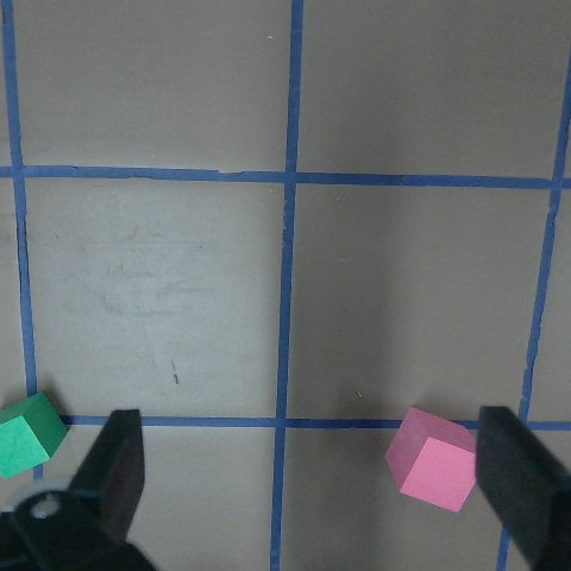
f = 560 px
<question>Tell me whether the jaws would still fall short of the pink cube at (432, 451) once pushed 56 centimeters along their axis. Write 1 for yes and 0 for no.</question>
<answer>0</answer>
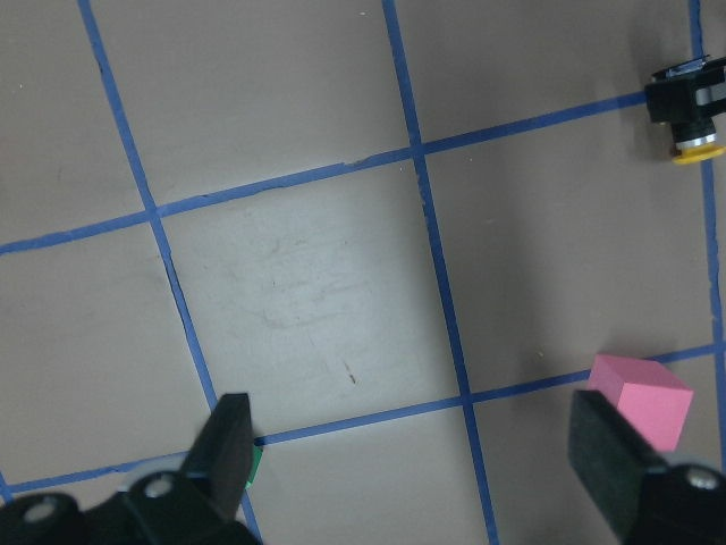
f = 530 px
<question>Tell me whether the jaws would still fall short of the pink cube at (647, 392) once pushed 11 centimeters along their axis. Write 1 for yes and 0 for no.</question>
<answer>1</answer>
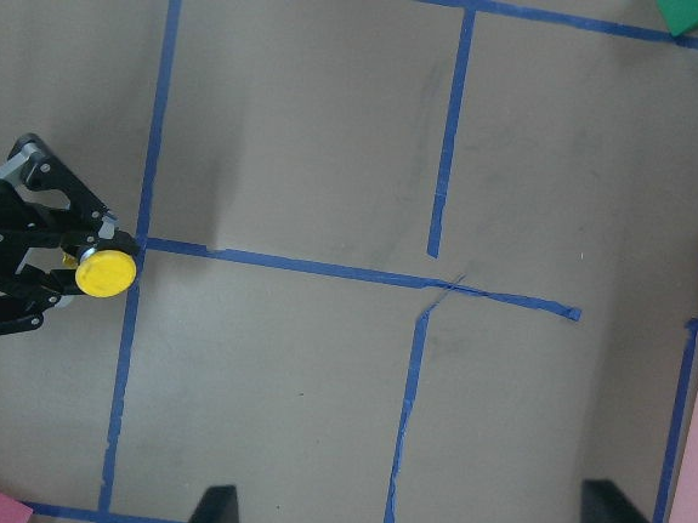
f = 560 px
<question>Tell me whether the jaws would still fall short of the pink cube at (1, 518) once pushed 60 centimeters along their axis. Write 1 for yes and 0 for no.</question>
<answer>0</answer>
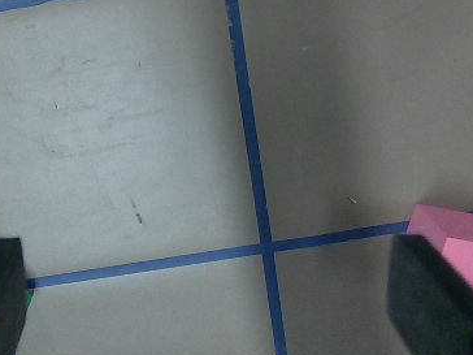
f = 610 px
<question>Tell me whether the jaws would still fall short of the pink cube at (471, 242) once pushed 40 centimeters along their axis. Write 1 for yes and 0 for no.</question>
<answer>0</answer>
